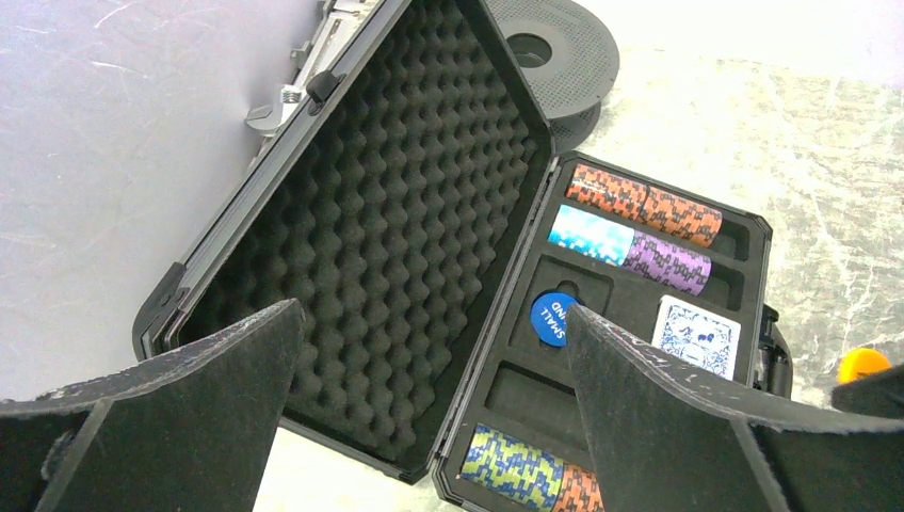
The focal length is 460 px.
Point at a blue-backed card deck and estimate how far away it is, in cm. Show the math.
Location: (695, 335)
Opposite edges: (657, 320), (736, 352)
Apparent size = √((736 - 657)² + (352 - 320)²) = 85 px
Physical size ≈ 6.6 cm
Depth = focal length × physical size / apparent size = 460 × 6.6 / 85 = 35.7 cm
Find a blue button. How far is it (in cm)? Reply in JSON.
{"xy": [550, 306], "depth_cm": 40.3}
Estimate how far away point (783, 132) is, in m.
0.544
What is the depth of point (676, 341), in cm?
36.8
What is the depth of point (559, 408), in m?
0.370
